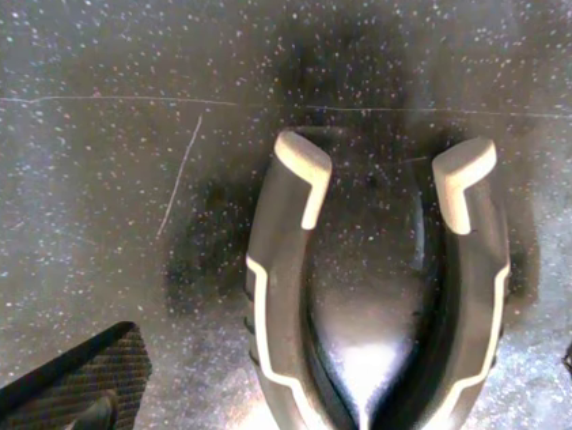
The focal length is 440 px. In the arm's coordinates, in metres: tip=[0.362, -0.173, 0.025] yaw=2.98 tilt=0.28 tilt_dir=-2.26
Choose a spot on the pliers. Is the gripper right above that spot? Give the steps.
Pliers: at (434, 393)
Going straight down, the gripper lands at: (344, 318)
Offset right in the picture ≈ 0.020 m
Offset up in the picture ≈ -0.012 m
Picture right, in the arm's axes = (cos(yaw), sin(yaw)) = (cos(2.98), sin(2.98)) = (-0.987, 0.161)
Picture up, in the arm's axes = (-sin(yaw), cos(yaw)) = (-0.161, -0.987)
Move = offset right · picture right + offset up · picture up = 0.020 · (-0.987, 0.161) + (-0.012) · (-0.161, -0.987) = (-0.018, 0.015) m
New position = tip + move = (0.362, -0.173) + (-0.018, 0.015) = (0.344, -0.158) m
Distance to move = √((-0.018)² + 0.015²) = 0.023 m
Lined up (within 0.02 m)? 0.023 ≥ 0.02, so no
